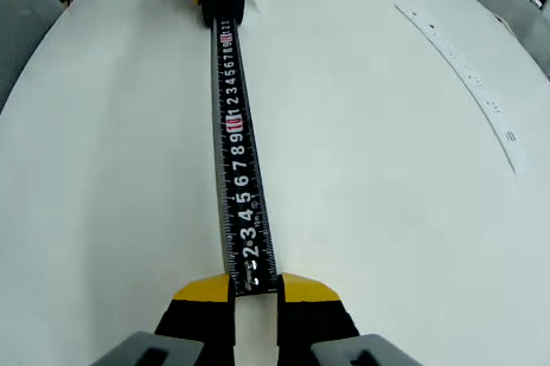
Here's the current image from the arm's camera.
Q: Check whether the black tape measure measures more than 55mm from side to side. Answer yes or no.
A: no
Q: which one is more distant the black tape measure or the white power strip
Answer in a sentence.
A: The white power strip is further.
